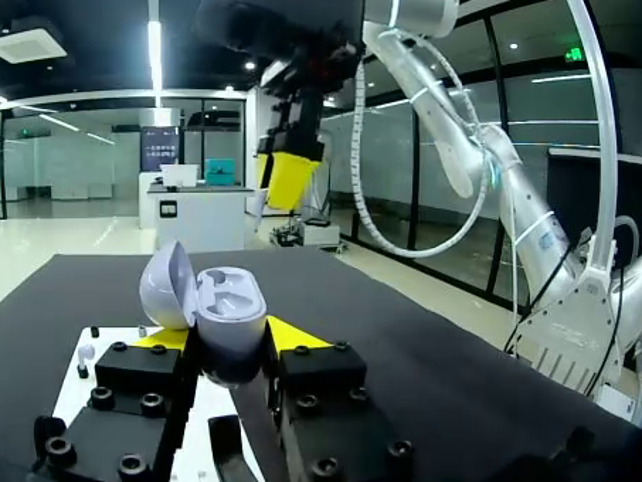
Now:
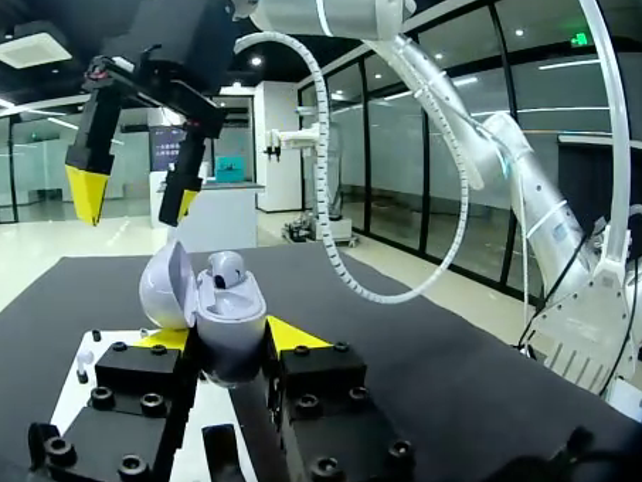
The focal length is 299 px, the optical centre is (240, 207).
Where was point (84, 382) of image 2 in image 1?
[84, 377]
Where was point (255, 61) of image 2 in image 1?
[248, 66]
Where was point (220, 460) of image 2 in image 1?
[224, 451]
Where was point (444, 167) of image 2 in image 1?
[433, 176]
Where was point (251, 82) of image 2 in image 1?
[243, 87]
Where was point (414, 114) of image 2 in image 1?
[405, 123]
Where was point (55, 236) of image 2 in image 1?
[44, 233]
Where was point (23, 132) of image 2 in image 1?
[14, 128]
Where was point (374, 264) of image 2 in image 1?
[364, 269]
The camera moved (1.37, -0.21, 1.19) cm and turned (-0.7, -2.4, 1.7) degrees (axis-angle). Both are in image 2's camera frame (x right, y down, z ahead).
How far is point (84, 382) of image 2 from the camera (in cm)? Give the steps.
Match in image 1: (84, 377)
Lens distortion: too large to triangulate
Estimated depth ≈ 22.3 cm
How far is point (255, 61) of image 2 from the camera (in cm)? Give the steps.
Match in image 1: (248, 66)
Lens distortion: too large to triangulate
Estimated depth ≈ 426.0 cm
